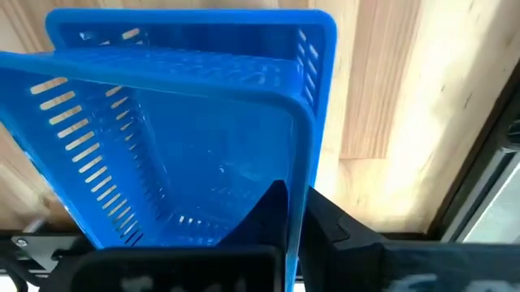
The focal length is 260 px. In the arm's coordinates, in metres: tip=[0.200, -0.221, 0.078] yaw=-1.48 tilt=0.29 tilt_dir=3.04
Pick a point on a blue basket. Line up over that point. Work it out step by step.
Blue basket: at (163, 116)
Where the gripper would land: (287, 97)
Error right in the picture ≈ -0.079 m
Error up in the picture ≈ -0.006 m
Picture right, in the arm's axes = (cos(yaw), sin(yaw)) = (cos(-1.48), sin(-1.48)) = (0.091, -0.996)
Picture up, in the arm's axes = (-sin(yaw), cos(yaw)) = (0.996, 0.091)
Move = error right × picture right + error up × picture up = -0.079 × (0.091, -0.996) + (-0.006) × (0.996, 0.091) = (-0.013, 0.078) m
Goal = tip + move = (0.200, -0.221) + (-0.013, 0.078) = (0.187, -0.143) m
Distance to move = √((-0.013)² + 0.078²) = 0.079 m
Already lined up (within 0.02 m)? 0.079 ≥ 0.02, so no
